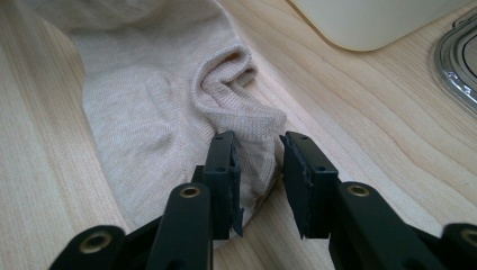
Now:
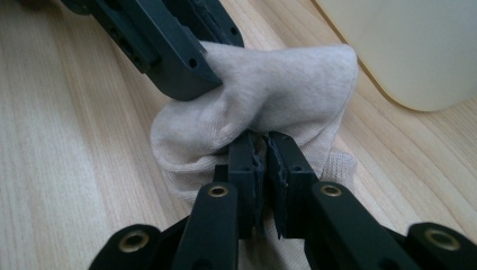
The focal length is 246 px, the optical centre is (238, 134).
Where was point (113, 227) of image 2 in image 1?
[65, 198]
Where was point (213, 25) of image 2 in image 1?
moved
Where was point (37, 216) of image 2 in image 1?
out of view
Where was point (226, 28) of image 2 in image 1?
moved
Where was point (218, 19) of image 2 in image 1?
moved
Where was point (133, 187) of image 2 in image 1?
[82, 160]
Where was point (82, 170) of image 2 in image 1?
[33, 151]
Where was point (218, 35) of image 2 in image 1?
moved
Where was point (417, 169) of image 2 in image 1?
[363, 107]
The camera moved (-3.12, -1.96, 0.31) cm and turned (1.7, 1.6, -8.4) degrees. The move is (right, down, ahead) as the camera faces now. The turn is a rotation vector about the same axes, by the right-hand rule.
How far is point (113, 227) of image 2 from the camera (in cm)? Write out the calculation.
Match in image 1: (65, 198)
Lens distortion: small
With the camera's turn undone = (65, 198) rotated by (-1.7, -1.6, 8.4) degrees = (45, 180)
Shift in x = 45 - 113 = -68 px
Pixels from centre = 45 - 238 = -193 px
Depth = (focal length × move right - pixels from centre × move ahead) / shift = (246 × (-3.12) - (-193) × 0.31) / (-68) = (-767.52 - (-59.83)) / (-68) = -707.69 / (-68) = 10.4 cm
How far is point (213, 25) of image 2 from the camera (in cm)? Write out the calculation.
Match in image 1: it moved, so can't triangulate
Depth ≈ 8.7 cm
